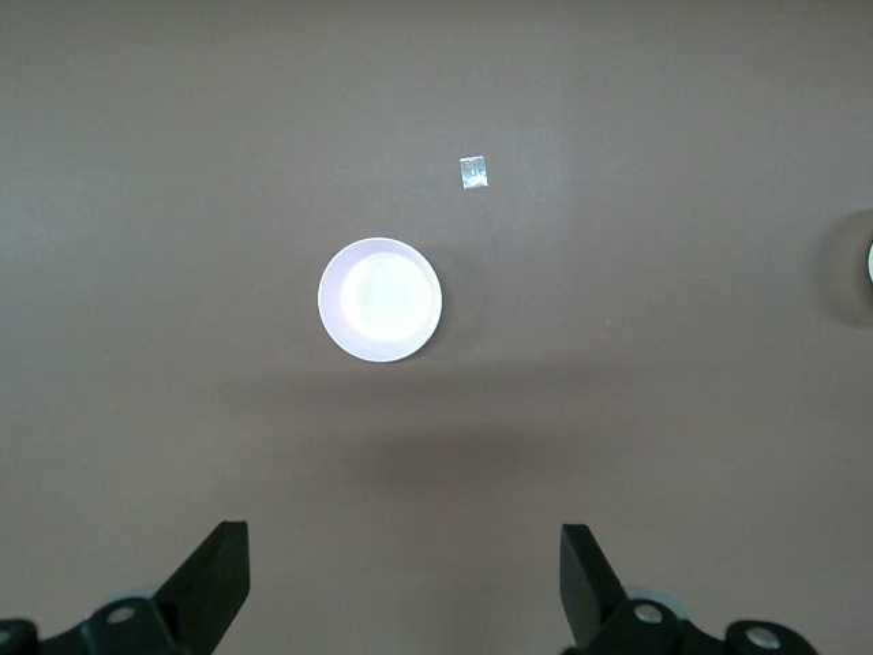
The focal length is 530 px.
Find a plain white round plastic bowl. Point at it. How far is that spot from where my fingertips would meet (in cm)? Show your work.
Where the fingertips would meet: at (407, 533), depth ≈ 16.4 cm
Plain white round plastic bowl: at (379, 294), depth ≈ 54.7 cm
Forward = object depth - fingertip depth = 54.7 - 16.4 = 38.3 cm
Right of the fingertips ≈ -5.3 cm
Down from the fingertips ≈ -10.3 cm
Distance = sqrt(forward^2 + right^2 + down^2) = sqrt(38.3^2 + (-5.3)^2 + (-10.3)^2) = 40.0 cm
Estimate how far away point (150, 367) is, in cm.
57.0
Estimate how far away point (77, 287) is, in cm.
56.1
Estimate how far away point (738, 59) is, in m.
0.503
